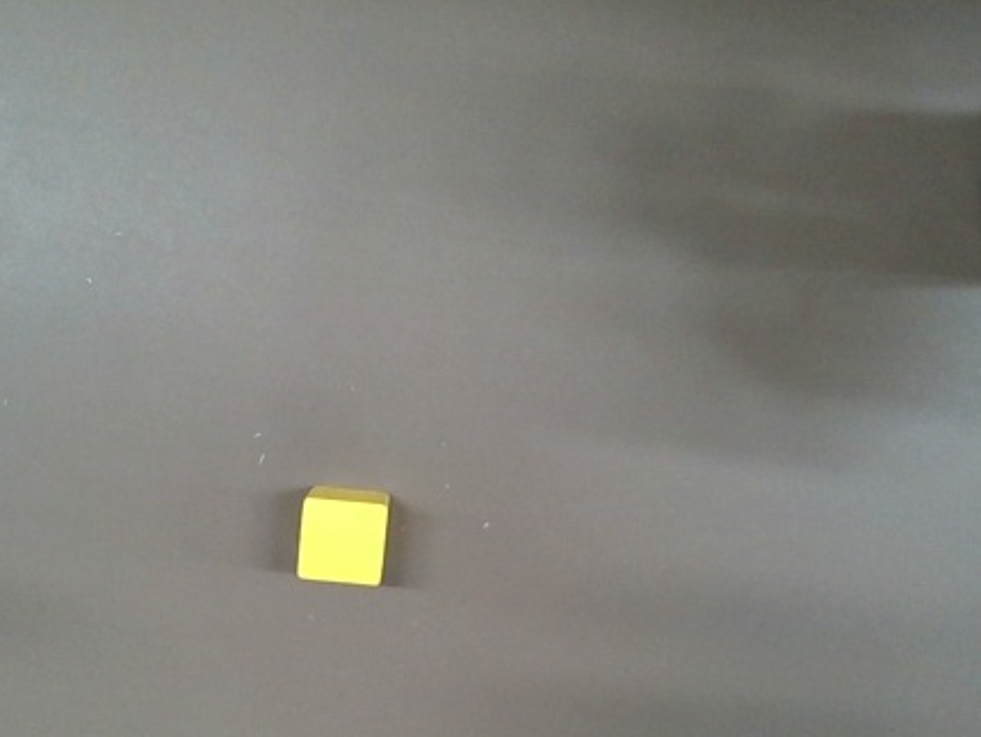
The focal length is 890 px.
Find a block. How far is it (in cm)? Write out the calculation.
Pixel: (343, 537)
Edge pixels: (339, 582), (349, 489)
Span in pixels = sqrt((349 - 339)**2 + (582 - 489)**2) = 94 px
Actual span ~ 5.6 cm
Distance = focal length * actual span / span in pixels = 890 * 5.6 / 94 = 53.0 cm
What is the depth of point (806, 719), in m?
0.58
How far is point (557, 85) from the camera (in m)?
0.52
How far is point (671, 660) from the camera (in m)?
0.58
